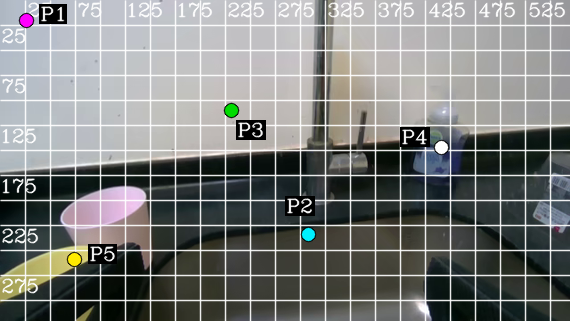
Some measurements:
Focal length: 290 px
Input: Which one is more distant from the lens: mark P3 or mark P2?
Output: Mark P3
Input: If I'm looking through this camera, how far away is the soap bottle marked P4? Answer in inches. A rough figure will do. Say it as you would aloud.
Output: Eighteen inches
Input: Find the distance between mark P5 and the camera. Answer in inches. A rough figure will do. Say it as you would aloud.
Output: Nine inches
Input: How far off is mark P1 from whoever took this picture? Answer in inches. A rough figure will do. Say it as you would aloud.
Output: Fifteen inches
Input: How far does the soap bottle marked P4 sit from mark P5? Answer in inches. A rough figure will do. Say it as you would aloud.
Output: Nineteen inches
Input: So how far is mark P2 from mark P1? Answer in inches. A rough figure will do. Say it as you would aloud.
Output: Eighteen inches
